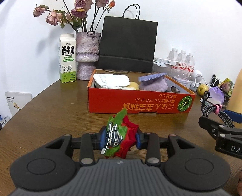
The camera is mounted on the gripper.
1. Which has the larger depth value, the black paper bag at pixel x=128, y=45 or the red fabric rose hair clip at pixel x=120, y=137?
The black paper bag.
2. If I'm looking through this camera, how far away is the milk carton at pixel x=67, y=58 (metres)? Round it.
0.45 metres.
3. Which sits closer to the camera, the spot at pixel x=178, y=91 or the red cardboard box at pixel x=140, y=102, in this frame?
The red cardboard box at pixel x=140, y=102.
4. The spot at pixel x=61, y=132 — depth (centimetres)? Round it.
21 centimetres.
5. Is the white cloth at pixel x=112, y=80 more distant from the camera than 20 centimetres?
Yes.
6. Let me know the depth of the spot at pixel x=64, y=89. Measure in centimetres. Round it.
42 centimetres.
